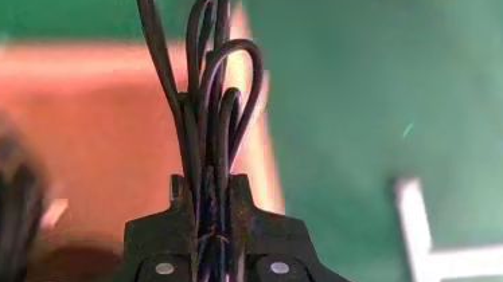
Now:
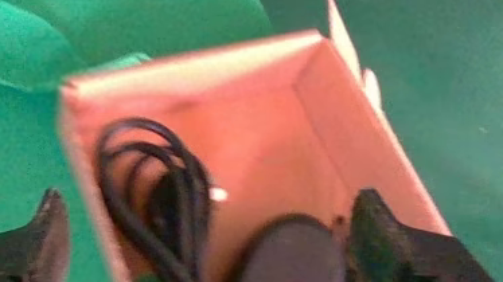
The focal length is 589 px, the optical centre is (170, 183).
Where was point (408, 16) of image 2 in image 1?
out of view
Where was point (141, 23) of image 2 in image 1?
out of view
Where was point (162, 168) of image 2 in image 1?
out of view
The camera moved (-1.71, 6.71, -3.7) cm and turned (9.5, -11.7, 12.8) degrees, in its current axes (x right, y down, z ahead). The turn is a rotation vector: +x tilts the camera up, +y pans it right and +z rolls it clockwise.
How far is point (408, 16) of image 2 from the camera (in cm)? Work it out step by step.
Same point in image 1: out of view, so can't triangulate
Depth ≈ 132.7 cm
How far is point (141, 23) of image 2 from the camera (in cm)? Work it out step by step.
Same point in image 1: out of view, so can't triangulate
Depth ≈ 43.5 cm
